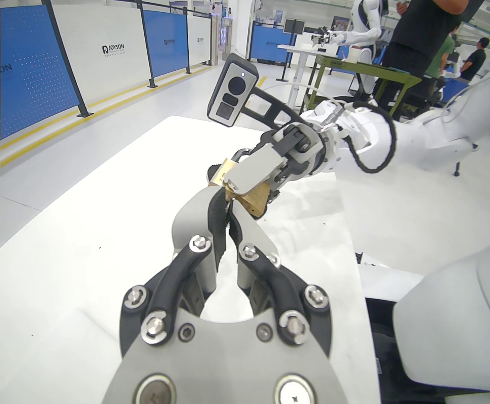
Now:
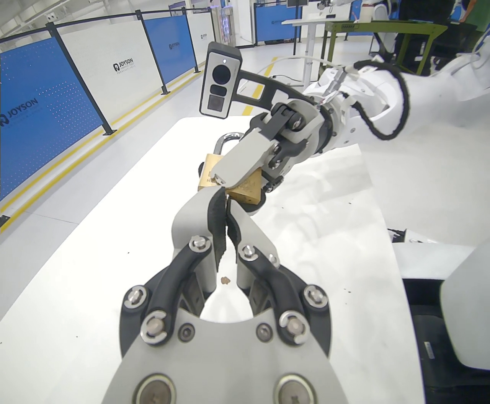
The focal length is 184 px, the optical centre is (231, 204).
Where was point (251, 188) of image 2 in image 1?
[257, 199]
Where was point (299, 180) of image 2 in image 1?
[282, 195]
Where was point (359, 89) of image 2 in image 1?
[349, 124]
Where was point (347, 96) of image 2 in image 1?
[341, 129]
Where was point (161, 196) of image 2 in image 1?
[142, 192]
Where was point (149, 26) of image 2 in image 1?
[147, 17]
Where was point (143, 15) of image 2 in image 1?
[143, 5]
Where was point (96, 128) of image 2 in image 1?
[71, 108]
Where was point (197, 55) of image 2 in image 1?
[191, 56]
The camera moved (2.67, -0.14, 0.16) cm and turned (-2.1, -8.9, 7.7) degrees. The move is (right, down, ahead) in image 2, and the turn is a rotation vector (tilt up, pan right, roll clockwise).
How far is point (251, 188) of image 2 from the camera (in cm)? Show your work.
Match in image 1: (257, 199)
Lens distortion: small
Without the rotation = (257, 199) rotated by (2.1, 8.9, -7.7) degrees = (286, 186)
Shift in x = 286 - 251 = 35 px
Pixels from centre = 286 - 231 = 55 px
Depth = (focal length · move right - pixels from centre · move ahead) / shift = (184 · 2.67 - 55 · 0.16) / 35 = (491.28 - 8.8) / 35 = 482.48 / 35 = 13.8 cm
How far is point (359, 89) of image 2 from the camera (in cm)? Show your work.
Match in image 1: (349, 124)
Lens distortion: too large to triangulate
Depth by eye ≈ 21.4 cm
